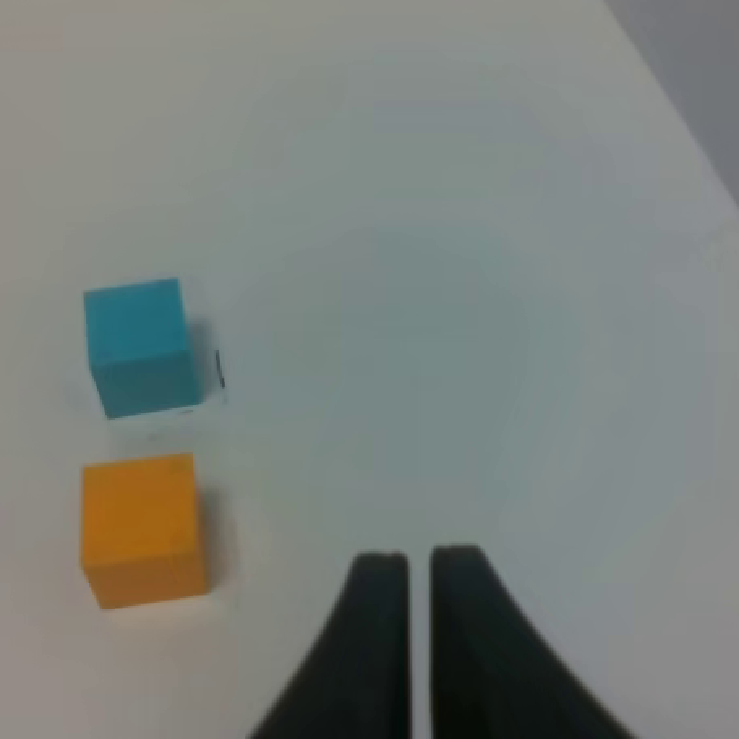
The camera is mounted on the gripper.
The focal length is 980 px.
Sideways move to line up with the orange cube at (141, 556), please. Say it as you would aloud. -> left: eight centimetres
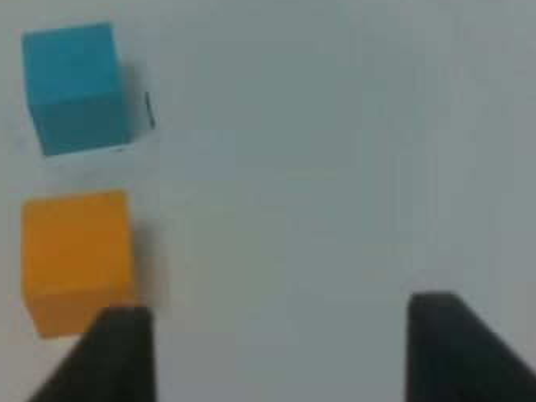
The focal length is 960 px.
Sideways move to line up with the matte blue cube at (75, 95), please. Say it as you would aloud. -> left: six centimetres
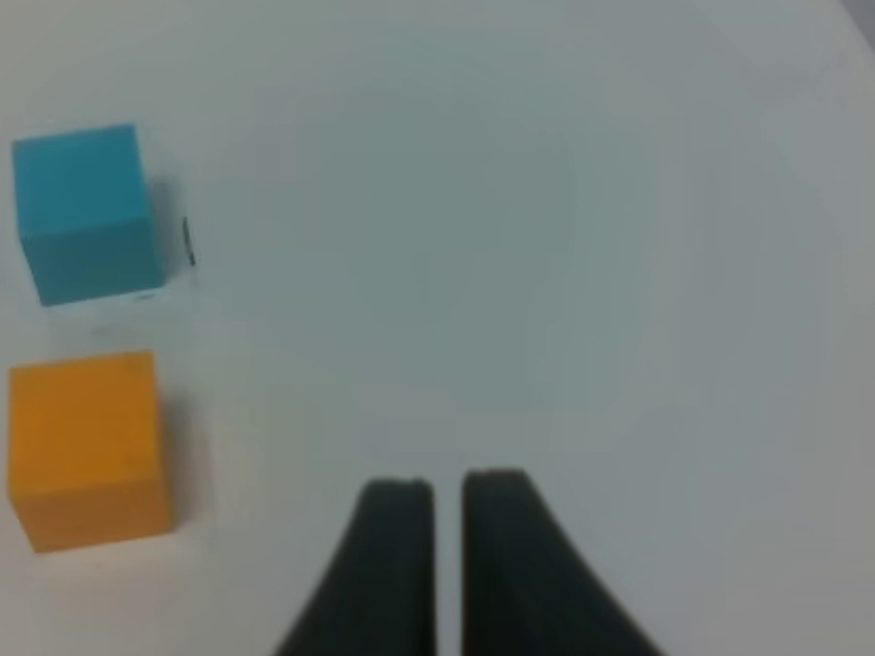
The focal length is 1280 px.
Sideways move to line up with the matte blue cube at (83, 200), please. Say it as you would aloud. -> left: nine centimetres
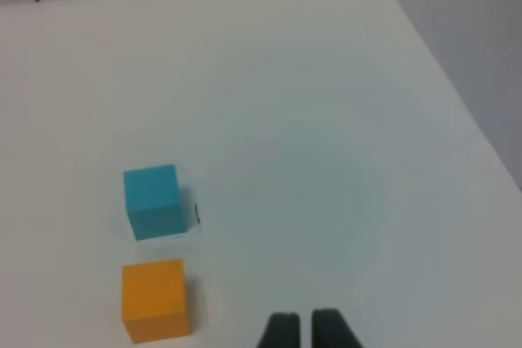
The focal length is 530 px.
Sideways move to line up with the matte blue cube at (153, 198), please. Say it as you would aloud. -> left: nine centimetres
